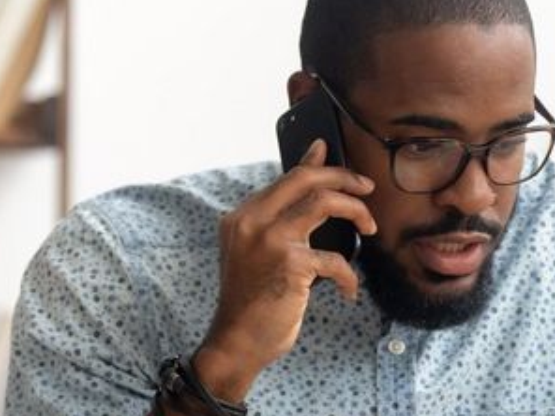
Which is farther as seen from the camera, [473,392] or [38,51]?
[38,51]

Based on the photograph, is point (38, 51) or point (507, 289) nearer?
point (507, 289)

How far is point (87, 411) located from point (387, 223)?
1.04ft

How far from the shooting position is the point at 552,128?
1.73m

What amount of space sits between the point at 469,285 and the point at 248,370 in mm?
226

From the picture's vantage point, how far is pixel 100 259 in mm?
1880

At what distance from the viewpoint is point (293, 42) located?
3.27m

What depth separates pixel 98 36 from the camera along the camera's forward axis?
3.28 meters

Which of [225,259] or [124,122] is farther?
[124,122]

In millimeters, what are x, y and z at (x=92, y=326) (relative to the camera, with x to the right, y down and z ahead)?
(-166, 108, 1838)

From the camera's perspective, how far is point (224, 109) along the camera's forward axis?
3265mm

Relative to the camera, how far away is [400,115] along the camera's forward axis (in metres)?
1.71

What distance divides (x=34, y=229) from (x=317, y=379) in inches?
57.4

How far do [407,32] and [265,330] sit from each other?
28 cm

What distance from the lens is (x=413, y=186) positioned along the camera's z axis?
1713 millimetres

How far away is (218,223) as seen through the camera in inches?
75.0

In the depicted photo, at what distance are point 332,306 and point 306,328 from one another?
0.03 metres

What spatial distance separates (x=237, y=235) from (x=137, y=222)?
0.23 meters

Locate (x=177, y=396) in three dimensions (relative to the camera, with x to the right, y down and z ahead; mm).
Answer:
(-83, 157, 1690)

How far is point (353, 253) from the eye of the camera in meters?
1.82

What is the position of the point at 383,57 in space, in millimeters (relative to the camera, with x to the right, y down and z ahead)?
(91, -129, 1730)
